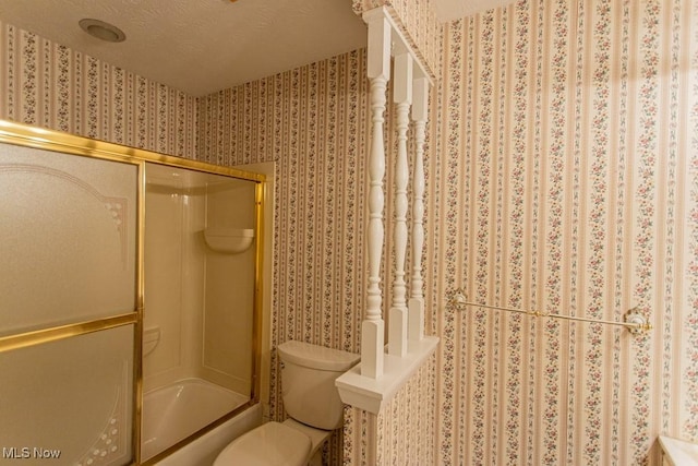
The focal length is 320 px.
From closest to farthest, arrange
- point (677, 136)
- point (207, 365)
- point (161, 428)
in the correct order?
1. point (677, 136)
2. point (161, 428)
3. point (207, 365)

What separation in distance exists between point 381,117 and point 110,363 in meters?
1.46

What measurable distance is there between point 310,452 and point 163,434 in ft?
2.83

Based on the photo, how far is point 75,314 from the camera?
3.98 feet

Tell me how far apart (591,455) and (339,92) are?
1.96 metres

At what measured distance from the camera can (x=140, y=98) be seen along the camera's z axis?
203 centimetres

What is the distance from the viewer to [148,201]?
1.88 m

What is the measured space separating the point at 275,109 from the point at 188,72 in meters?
0.60

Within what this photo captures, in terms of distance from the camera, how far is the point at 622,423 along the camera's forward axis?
1165mm

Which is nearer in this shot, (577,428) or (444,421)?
(577,428)

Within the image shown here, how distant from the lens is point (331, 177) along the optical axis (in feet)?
5.77

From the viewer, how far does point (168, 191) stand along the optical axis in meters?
2.04

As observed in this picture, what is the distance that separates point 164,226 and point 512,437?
2202 mm

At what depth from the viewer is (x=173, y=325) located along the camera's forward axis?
2.15m

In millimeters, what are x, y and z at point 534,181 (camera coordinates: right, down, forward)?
(771, -212, 1312)

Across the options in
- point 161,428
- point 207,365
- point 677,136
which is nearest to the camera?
point 677,136

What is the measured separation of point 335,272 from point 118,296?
0.99 meters

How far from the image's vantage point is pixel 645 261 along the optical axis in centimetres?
114

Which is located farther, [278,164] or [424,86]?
[278,164]

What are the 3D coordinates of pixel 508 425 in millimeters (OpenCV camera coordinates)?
(671, 806, 1330)

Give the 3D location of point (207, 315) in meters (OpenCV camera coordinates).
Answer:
(-1.00, 0.59, 2.24)

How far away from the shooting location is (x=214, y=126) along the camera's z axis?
2295 mm

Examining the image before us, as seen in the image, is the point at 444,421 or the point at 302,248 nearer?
the point at 444,421
